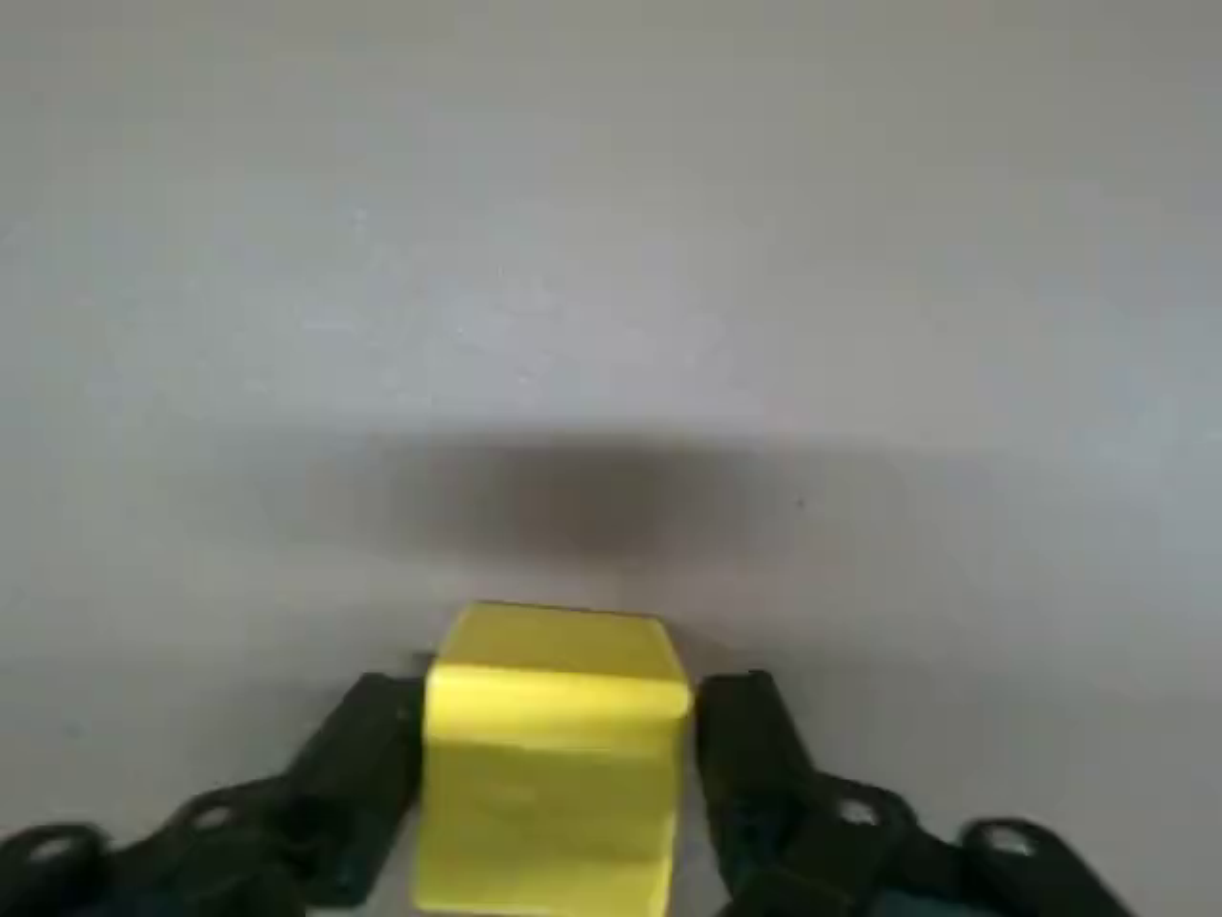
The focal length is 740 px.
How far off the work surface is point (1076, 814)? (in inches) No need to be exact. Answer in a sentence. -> Point (1076, 814) is 0 inches above the work surface.
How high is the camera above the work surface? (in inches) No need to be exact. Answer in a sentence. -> The camera is 7 inches above the work surface.
